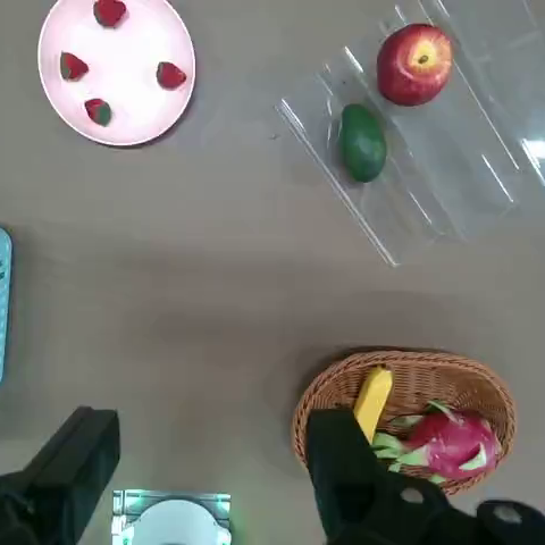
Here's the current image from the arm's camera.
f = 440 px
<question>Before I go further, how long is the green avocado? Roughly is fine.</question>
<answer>Approx. 99 millimeters</answer>
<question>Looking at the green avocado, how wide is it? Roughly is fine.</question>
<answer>Approx. 59 millimeters</answer>
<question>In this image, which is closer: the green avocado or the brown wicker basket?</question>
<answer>The green avocado</answer>
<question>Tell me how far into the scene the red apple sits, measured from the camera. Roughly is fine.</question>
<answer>Approx. 447 millimeters</answer>
